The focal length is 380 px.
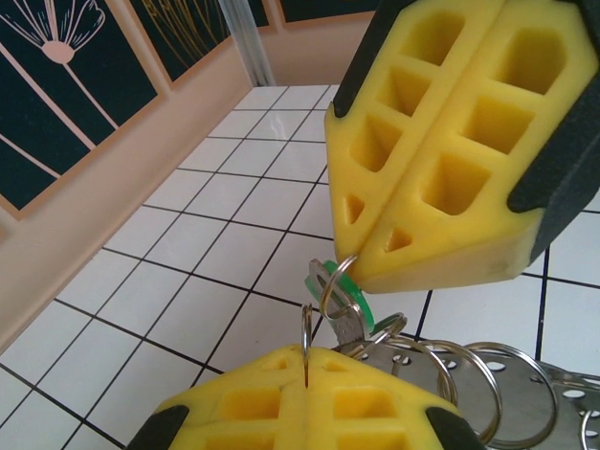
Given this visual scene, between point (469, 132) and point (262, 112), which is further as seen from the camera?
point (262, 112)

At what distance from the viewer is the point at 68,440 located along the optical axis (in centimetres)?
38.7

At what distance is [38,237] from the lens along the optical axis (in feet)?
1.82

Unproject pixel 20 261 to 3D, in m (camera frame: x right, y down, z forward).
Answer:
(-0.403, 0.053, 0.538)

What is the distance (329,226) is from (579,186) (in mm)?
432

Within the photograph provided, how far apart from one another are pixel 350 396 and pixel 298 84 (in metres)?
0.90

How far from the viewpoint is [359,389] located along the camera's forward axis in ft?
0.23

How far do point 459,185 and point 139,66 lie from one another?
711 mm

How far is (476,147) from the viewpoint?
0.226ft

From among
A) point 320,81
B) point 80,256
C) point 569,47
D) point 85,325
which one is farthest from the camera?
point 320,81

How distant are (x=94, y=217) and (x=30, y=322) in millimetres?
181

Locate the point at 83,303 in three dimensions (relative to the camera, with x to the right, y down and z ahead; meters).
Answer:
(-0.304, 0.111, 0.526)

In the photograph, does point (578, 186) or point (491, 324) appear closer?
point (578, 186)

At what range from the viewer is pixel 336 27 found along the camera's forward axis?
29.86 inches

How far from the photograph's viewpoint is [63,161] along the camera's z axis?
571 millimetres

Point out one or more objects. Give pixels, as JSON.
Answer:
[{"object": "small ring", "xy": [335, 283]}, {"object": "keyring", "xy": [306, 331]}]

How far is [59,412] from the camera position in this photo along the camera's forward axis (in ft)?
1.36

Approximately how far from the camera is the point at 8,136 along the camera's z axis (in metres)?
0.51
